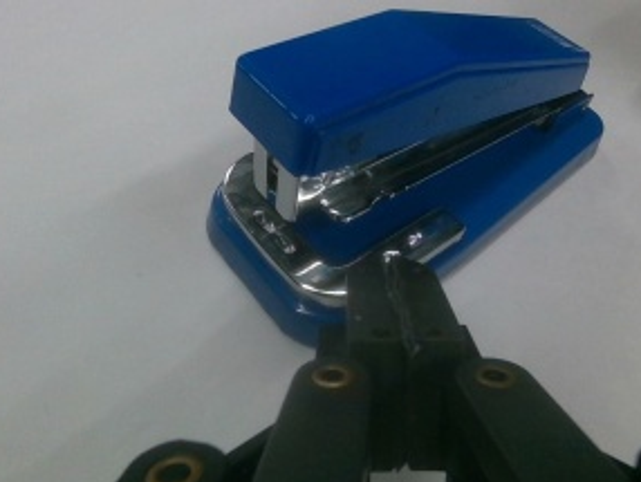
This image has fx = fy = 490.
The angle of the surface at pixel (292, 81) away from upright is 86°.
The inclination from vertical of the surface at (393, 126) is 4°.
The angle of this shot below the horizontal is 53°.
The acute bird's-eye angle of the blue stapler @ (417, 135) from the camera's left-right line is 30°.
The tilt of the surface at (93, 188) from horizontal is 0°.
